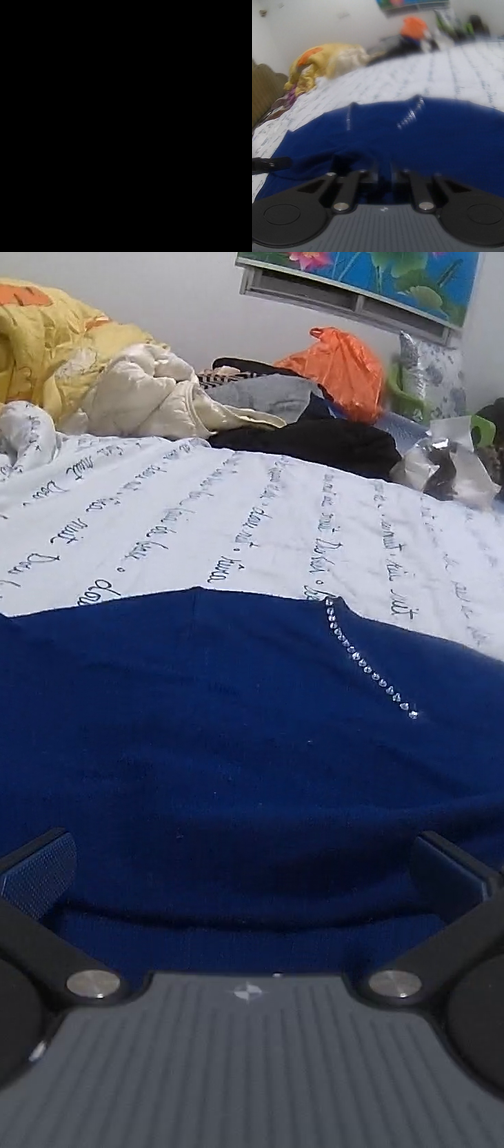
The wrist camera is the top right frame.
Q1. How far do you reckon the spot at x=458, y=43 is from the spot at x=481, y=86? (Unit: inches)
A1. Approx. 21.2 in

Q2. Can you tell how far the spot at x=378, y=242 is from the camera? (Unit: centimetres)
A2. Approx. 3.6 cm

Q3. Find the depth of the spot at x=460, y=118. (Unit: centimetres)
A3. Approx. 19.1 cm

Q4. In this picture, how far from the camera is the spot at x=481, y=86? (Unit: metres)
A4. Approx. 0.241 m

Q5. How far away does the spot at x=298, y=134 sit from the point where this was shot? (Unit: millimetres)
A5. Approx. 355 mm

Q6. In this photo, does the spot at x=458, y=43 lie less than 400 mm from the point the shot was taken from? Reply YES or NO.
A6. NO

